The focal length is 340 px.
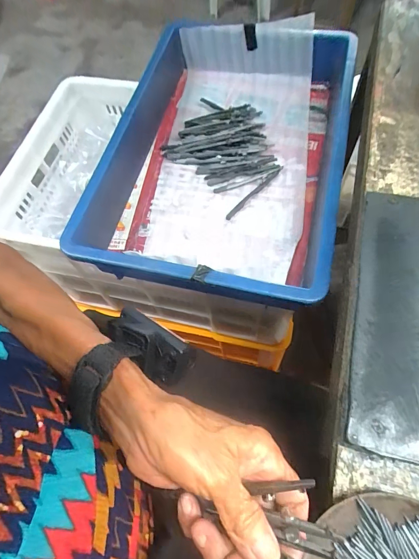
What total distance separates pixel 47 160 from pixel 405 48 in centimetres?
55.9

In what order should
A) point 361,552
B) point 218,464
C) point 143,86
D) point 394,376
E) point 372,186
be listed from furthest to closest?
point 143,86 > point 372,186 > point 394,376 > point 361,552 > point 218,464

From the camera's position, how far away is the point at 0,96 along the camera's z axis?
4.303 ft

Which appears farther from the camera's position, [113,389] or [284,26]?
[284,26]

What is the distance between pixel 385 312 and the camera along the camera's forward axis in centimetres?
25.9

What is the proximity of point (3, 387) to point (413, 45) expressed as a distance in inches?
21.14

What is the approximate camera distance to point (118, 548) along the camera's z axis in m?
0.28

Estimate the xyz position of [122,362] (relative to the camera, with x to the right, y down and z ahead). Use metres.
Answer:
(-0.057, 0.054, 0.221)

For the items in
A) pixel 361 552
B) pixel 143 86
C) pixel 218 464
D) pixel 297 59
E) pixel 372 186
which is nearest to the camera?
pixel 218 464

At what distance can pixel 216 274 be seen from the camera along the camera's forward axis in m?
0.34

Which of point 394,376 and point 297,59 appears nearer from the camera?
point 394,376

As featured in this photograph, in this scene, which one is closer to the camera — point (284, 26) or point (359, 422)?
point (359, 422)

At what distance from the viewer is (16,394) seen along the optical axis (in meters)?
0.23

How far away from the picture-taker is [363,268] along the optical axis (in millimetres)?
278

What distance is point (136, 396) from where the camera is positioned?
0.20 m

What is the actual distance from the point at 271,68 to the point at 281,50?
0.184 feet

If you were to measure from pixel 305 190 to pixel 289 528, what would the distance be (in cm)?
38.6

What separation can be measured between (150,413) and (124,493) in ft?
0.51

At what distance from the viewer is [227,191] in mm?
466

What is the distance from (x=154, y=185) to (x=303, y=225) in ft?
0.70

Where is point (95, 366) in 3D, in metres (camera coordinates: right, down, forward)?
(-0.075, 0.057, 0.223)

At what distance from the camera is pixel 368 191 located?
0.32m

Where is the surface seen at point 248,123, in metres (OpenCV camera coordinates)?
(0.056, -0.225, 0.490)
